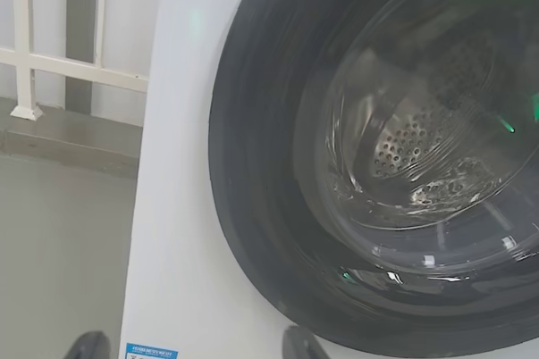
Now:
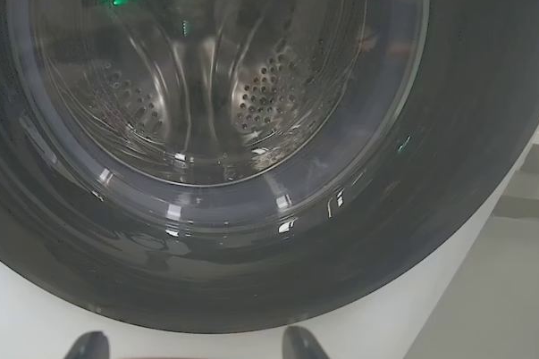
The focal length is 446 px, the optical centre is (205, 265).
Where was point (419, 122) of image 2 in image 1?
out of view
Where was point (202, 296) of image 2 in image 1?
[399, 325]
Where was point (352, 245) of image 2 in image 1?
[533, 296]
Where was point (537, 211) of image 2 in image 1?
out of view
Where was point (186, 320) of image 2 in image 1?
[378, 343]
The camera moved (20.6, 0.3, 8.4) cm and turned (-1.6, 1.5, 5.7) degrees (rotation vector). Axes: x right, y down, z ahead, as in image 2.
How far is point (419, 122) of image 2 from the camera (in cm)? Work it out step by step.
Same point in image 1: out of view, so can't triangulate
Depth by eye ≈ 34.2 cm
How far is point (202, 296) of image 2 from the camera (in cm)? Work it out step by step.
Same point in image 1: (399, 325)
Lens distortion: small
With the camera's turn undone = (399, 325) rotated by (1.6, -1.5, -5.7) degrees = (389, 293)
Shift in x = 389 - 202 = 187 px
Pixels from centre = 389 - 205 = 184 px
Depth = (focal length · move right - pixels from centre · move ahead) / shift = (446 · 20.6 - 184 · 8.4) / 187 = (9187.6 - 1545.6) / 187 = 7642 / 187 = 40.9 cm
